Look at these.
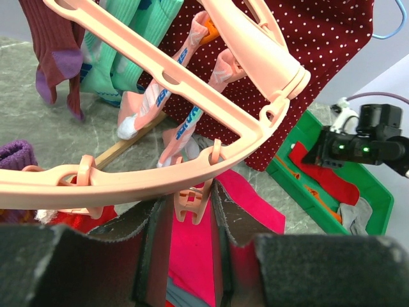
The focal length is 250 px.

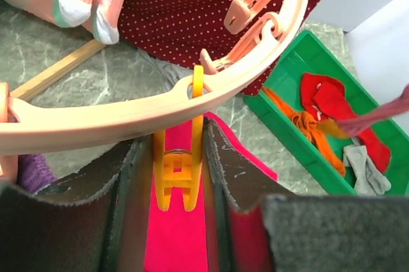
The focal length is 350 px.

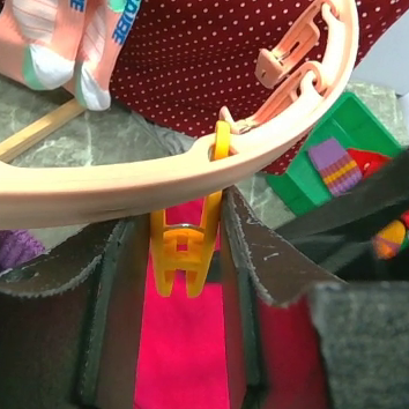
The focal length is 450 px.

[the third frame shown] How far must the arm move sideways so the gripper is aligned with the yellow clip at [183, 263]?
left 0.1 cm
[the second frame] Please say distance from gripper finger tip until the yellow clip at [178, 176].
2.1 cm
